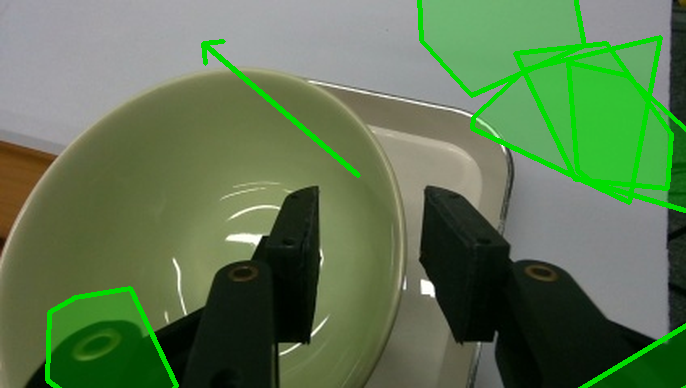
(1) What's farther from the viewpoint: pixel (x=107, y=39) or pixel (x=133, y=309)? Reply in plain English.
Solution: Between pixel (x=133, y=309) and pixel (x=107, y=39), the one that lies farther from the camera is pixel (x=107, y=39).
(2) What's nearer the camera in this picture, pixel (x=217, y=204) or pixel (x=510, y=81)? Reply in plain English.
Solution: Comparing pixel (x=217, y=204) with pixel (x=510, y=81), the nearer to the camera is pixel (x=217, y=204).
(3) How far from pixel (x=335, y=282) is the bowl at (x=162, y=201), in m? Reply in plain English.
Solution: The 3D distance between the bowl at (x=162, y=201) and pixel (x=335, y=282) comes to 0.077 meters.
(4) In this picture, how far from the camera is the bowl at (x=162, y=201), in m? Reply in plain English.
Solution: Seen from the camera, the bowl at (x=162, y=201) lies at a depth of 0.141 meters.
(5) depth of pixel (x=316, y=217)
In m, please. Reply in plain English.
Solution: From the lens, pixel (x=316, y=217) is about 0.089 meters away.
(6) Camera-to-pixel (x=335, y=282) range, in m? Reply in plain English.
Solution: In this image, the depth of pixel (x=335, y=282) is roughly 0.146 meters.
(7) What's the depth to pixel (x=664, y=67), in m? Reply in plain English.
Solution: The range from the camera to pixel (x=664, y=67) is 0.173 meters.
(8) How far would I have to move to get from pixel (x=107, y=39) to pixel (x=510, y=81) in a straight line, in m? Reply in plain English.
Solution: The real-world distance between pixel (x=107, y=39) and pixel (x=510, y=81) is approximately 0.255 meters.
